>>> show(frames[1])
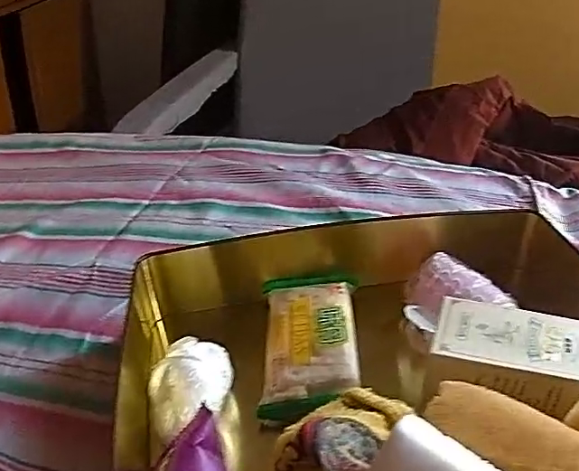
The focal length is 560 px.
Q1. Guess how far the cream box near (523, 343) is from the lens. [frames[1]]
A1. 25.6 centimeters

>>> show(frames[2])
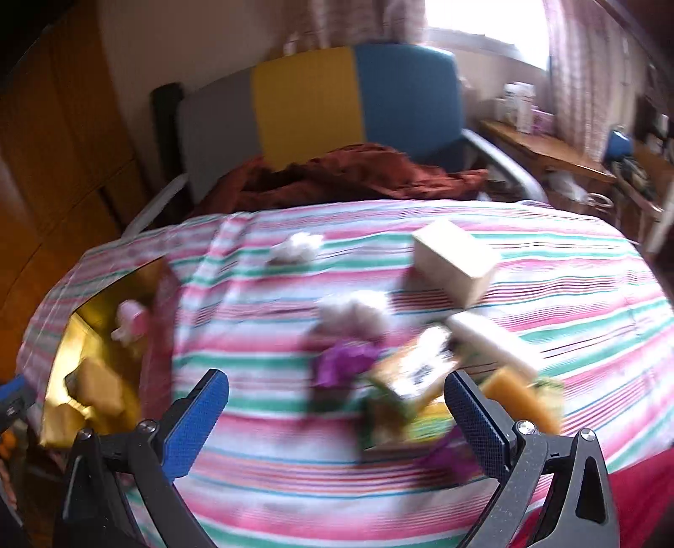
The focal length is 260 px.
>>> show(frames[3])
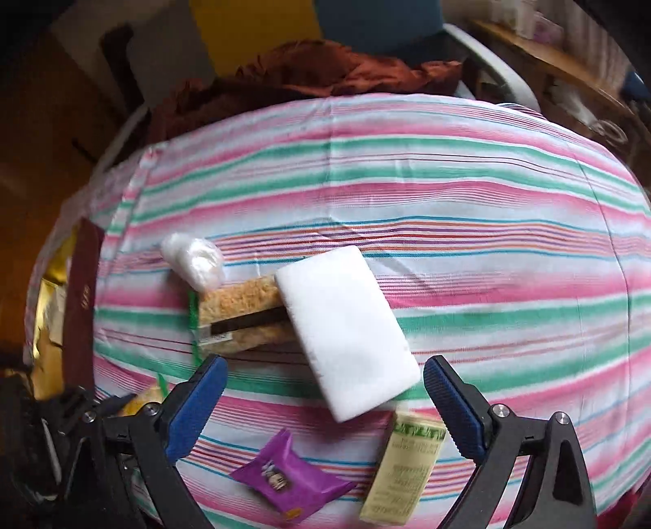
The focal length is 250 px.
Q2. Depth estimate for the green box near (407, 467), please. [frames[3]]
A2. 10.5 centimeters

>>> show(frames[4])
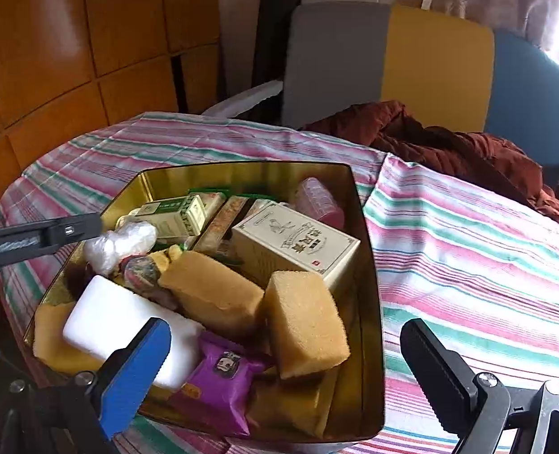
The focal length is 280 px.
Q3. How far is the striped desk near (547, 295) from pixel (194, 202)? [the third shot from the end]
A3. 124.8 centimeters

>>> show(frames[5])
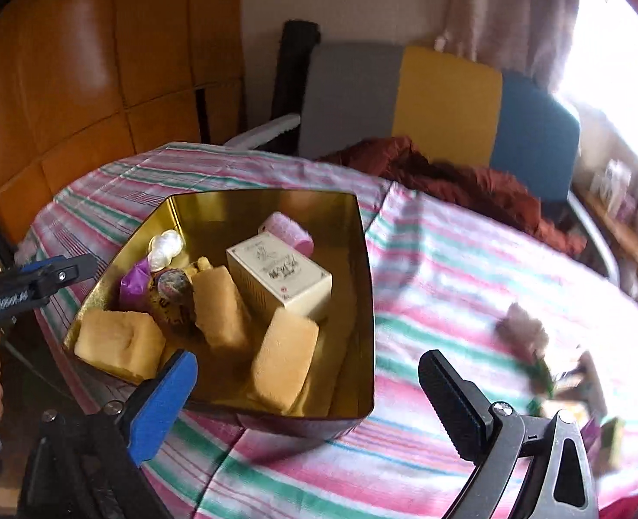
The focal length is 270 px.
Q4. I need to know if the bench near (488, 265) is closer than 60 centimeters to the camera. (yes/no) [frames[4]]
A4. yes

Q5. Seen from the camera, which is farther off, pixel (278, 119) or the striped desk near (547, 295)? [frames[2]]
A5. pixel (278, 119)

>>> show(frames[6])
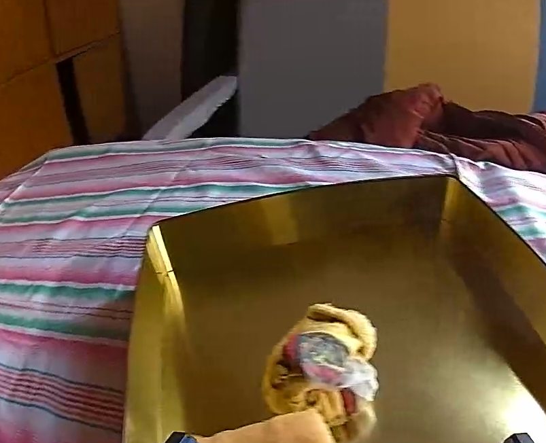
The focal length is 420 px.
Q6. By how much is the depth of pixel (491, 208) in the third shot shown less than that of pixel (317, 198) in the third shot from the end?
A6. 11.1 centimeters

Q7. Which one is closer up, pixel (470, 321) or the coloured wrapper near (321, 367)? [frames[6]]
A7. the coloured wrapper near (321, 367)

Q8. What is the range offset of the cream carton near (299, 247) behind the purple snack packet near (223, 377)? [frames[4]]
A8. 6.7 centimeters

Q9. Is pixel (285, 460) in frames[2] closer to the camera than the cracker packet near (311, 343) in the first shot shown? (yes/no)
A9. yes

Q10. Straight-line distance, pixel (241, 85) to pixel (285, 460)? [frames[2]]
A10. 111.0 centimeters

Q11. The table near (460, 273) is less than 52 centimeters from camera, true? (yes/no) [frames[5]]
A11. yes

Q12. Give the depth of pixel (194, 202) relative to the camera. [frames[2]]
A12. 99.6 centimeters

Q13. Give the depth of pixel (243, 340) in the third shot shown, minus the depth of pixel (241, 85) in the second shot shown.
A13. -53.0 centimeters

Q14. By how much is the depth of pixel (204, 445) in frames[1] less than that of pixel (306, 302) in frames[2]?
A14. 7.4 centimeters

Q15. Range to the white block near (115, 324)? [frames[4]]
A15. 15.5 centimeters

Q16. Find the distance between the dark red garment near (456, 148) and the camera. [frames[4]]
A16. 47.6 centimeters

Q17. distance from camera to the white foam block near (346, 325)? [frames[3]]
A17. 13.9 centimeters

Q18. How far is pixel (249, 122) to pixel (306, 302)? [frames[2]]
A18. 86.0 centimeters

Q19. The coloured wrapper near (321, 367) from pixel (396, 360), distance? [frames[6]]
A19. 8.8 centimeters

